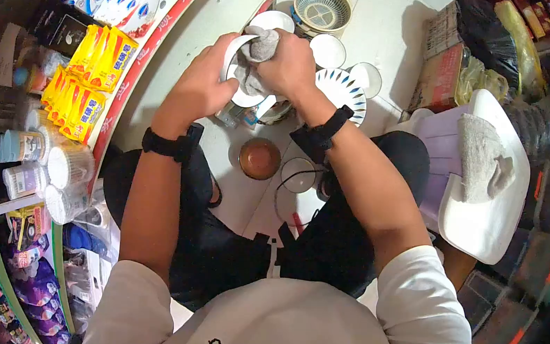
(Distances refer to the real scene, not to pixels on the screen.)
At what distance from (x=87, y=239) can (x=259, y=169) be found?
70.4cm

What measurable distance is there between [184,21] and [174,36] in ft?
0.27

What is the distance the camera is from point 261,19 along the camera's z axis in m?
0.55

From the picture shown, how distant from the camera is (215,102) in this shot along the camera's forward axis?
258mm

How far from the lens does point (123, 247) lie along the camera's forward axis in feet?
0.81

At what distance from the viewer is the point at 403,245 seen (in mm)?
236

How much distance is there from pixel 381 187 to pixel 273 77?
0.713 feet

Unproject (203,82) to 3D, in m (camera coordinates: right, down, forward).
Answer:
(-0.089, -0.111, 0.242)

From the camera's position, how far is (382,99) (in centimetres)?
77.0

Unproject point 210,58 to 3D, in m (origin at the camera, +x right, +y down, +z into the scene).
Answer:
(-0.087, -0.153, 0.252)

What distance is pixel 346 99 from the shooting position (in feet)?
1.86

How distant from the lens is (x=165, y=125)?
0.782 ft

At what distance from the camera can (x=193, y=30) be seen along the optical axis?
1.924 feet

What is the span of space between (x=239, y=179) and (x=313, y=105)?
56.9cm

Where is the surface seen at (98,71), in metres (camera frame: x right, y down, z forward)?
(-0.276, -0.149, 0.220)

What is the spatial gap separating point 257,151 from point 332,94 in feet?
1.01

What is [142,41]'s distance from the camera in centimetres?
25.9
